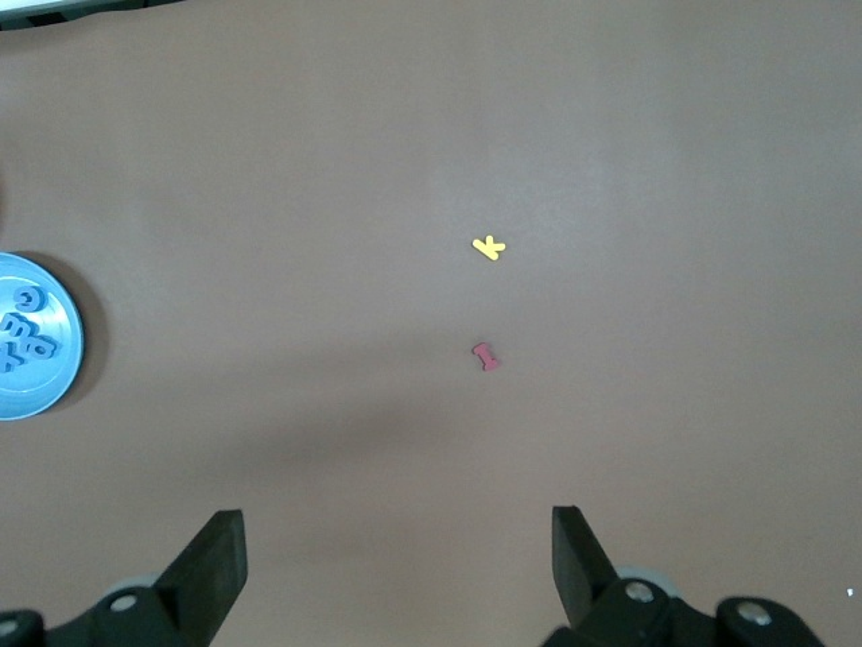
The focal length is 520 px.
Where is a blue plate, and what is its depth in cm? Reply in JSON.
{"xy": [41, 322], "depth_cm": 61.6}
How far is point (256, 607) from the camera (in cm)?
65.2
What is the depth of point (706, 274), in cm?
59.2
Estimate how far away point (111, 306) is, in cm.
62.0
